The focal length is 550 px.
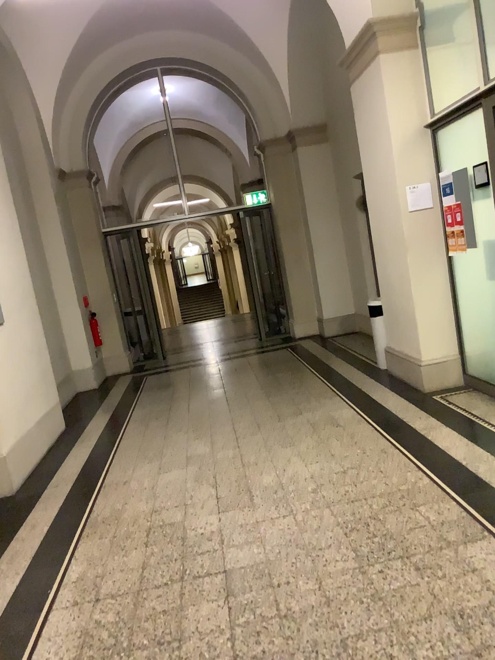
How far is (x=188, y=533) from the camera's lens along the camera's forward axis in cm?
295

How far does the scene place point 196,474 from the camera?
375 centimetres

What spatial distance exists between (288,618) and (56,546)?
1.55 metres

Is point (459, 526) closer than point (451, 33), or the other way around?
point (459, 526)

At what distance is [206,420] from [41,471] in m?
1.44

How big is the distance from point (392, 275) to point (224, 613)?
3.40 metres

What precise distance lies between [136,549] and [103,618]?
21.5 inches

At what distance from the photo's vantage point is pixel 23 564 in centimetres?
292

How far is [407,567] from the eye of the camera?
2320mm

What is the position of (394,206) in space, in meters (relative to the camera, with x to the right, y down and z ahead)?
(1.24, -0.98, 4.61)

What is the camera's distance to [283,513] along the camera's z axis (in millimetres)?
2984

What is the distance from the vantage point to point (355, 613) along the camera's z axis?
2098 mm

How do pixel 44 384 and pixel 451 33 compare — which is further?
pixel 44 384

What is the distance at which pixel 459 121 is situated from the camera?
13.0 ft

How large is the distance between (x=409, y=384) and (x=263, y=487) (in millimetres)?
2152

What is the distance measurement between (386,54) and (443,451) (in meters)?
3.11

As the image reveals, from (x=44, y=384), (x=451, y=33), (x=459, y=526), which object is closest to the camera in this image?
(x=459, y=526)

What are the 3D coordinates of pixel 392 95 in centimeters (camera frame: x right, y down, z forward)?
(118, -185, 447)

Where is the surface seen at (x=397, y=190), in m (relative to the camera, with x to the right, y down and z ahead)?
(1.26, -1.10, 4.57)

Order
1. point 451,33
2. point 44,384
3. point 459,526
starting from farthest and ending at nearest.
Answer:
point 44,384
point 451,33
point 459,526

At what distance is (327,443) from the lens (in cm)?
390

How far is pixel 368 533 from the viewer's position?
263 cm
